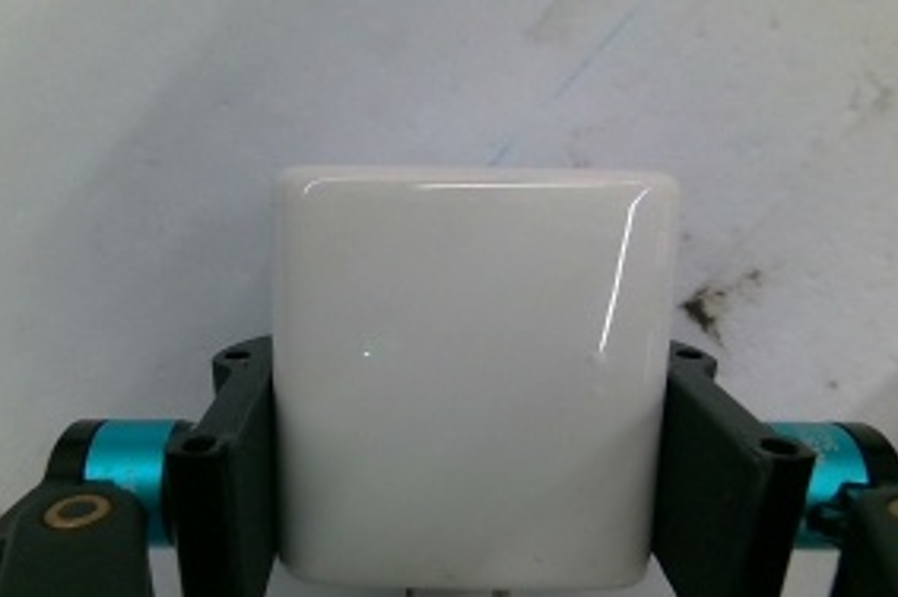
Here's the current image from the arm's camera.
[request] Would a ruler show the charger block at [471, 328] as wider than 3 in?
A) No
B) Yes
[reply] A
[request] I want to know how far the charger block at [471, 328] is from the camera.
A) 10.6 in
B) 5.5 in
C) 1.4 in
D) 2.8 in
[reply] D
